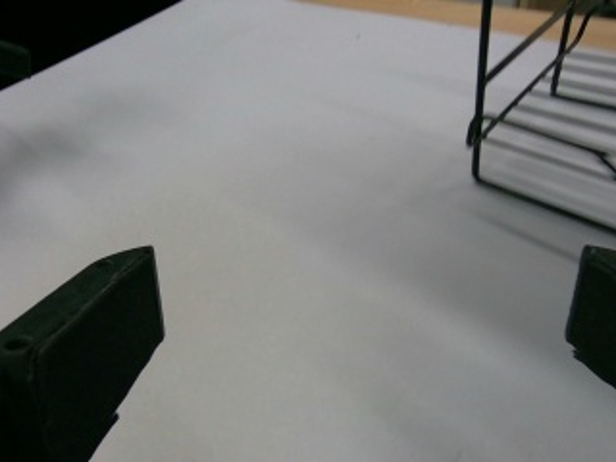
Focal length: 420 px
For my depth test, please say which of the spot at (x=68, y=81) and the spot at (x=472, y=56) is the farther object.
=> the spot at (x=68, y=81)
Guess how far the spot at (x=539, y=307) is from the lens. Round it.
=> 0.19 m
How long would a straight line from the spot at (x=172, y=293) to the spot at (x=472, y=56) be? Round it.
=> 0.31 m
